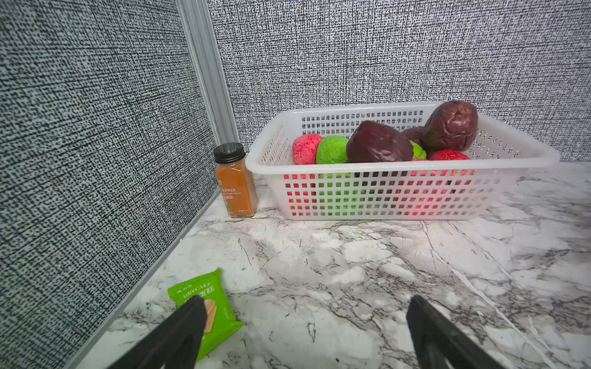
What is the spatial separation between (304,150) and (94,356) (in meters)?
0.344

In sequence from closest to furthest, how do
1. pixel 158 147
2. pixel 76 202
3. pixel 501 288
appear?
pixel 501 288, pixel 76 202, pixel 158 147

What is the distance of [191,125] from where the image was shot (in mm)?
425

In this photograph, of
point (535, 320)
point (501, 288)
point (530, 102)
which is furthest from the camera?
point (530, 102)

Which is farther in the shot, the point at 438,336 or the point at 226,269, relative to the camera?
the point at 226,269

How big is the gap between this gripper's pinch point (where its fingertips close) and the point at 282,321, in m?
0.130

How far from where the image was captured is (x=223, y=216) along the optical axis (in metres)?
0.339

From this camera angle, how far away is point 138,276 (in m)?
0.314

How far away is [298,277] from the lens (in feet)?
0.785

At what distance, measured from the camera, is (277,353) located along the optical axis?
0.593 ft

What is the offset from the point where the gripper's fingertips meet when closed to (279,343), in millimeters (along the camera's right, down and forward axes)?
(-21, 82, 92)

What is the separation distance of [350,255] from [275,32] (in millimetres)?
416

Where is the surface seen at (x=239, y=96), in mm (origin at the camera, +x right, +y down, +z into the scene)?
(-147, -202, 487)

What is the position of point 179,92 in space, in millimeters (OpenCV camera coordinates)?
(-233, -170, 392)

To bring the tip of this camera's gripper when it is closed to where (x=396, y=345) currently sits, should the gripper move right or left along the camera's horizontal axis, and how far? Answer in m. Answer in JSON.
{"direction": "right", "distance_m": 0.081}

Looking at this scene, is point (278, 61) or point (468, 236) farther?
point (278, 61)

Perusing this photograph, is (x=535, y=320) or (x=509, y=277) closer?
(x=535, y=320)

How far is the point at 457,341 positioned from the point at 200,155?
486 millimetres

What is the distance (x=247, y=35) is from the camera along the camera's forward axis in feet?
1.382

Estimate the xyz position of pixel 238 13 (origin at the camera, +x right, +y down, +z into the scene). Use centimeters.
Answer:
(-12.6, -32.1, 40.5)

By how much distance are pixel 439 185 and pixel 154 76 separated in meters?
0.445

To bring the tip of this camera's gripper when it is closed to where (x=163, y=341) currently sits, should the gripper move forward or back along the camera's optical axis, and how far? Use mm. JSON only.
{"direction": "back", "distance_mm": 28}

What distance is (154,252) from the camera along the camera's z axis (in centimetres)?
34.1

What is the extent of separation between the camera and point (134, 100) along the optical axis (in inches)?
12.06

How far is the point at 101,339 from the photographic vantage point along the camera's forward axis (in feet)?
0.654

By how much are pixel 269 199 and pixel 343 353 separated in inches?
9.41

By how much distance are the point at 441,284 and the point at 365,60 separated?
1.277ft
